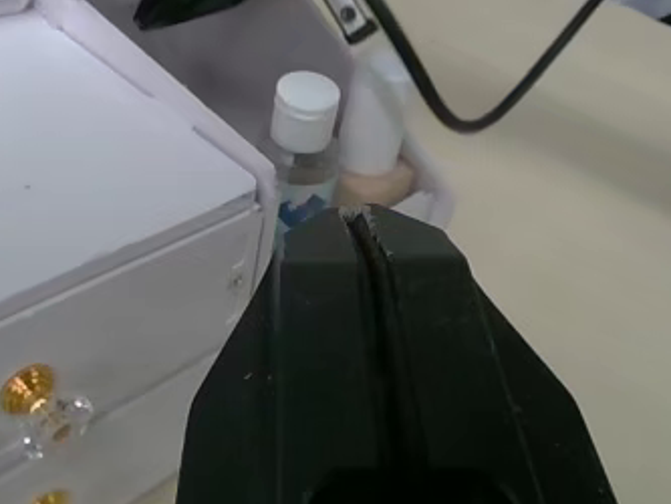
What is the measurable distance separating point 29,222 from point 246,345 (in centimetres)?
13.9

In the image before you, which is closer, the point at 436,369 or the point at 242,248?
the point at 436,369

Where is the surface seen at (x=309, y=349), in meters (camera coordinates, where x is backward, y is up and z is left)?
(-0.068, -0.008, 0.002)

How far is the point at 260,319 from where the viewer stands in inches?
2.92

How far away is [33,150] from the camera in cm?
21.6

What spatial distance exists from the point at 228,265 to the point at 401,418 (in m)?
0.169

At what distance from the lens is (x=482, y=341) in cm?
7.1

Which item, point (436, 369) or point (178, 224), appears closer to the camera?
point (436, 369)

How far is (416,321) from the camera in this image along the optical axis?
71 millimetres

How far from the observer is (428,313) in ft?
0.235

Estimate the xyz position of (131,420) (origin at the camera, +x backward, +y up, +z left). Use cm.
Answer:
(-23.8, -5.0, 6.1)

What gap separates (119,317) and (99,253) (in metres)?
0.022

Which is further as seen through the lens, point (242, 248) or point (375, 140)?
point (375, 140)

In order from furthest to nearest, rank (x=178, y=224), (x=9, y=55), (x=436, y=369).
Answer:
(x=9, y=55) > (x=178, y=224) > (x=436, y=369)

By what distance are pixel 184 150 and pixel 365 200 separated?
103 mm

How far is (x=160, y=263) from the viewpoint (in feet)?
0.670

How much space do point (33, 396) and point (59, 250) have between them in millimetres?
36

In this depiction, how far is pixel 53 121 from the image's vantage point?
0.227 meters

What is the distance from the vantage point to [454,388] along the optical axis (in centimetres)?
6.6

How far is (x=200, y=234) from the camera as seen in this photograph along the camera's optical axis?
8.32 inches

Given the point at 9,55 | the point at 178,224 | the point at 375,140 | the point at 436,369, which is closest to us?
the point at 436,369

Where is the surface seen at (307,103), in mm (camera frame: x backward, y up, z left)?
(-273, 52, 10)
